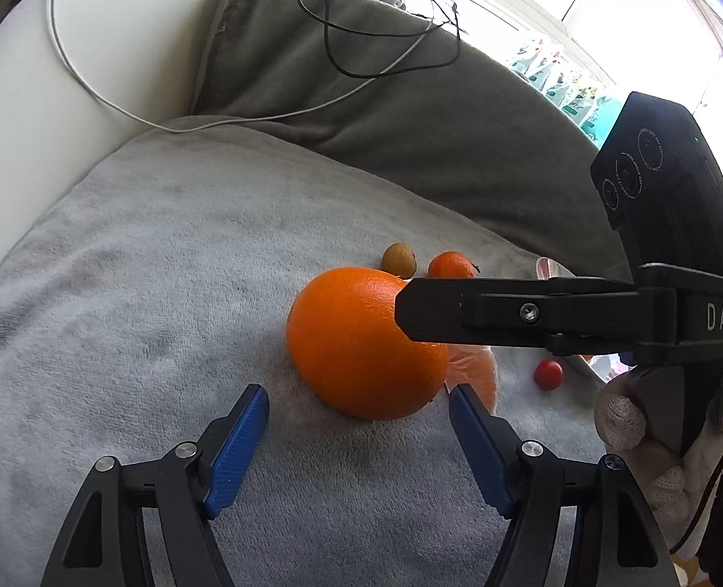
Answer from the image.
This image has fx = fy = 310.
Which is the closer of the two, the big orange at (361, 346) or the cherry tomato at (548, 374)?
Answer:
big orange
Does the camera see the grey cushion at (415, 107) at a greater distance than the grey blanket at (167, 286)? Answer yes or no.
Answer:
Yes.
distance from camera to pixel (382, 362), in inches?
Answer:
4
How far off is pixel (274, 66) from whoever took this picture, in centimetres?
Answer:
26
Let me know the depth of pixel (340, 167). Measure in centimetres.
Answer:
30
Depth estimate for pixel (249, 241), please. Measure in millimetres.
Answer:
183
